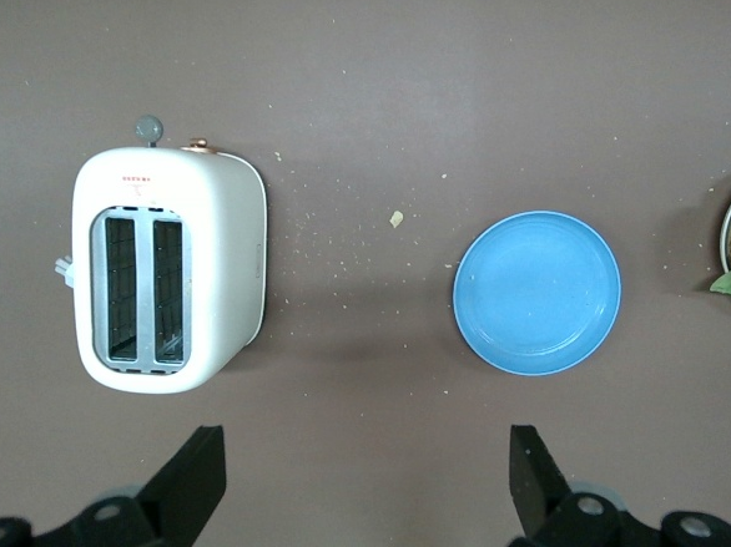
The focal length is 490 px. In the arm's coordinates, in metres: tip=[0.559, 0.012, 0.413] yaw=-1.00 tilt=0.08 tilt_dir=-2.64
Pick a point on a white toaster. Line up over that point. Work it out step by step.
White toaster: pixel (164, 273)
Spot straight below the gripper: (392, 246)
Offset right in the image ≈ -0.204 m
Offset up in the image ≈ 0.003 m
Image right, in the arm's axes = (cos(yaw), sin(yaw)) = (cos(-1.00), sin(-1.00)) = (0.540, -0.841)
Image up, in the arm's axes = (-sin(yaw), cos(yaw)) = (0.841, 0.540)
Move = offset right × image right + offset up × image up = -0.204 × (0.540, -0.841) + 0.003 × (0.841, 0.540) = (-0.108, 0.173) m
New position = tip + move = (0.559, 0.012) + (-0.108, 0.173) = (0.451, 0.185) m
Distance to move = √((-0.108)² + 0.173²) = 0.204 m
Lined up to begin with (within 0.02 m)? 0.204 ≥ 0.02, so no
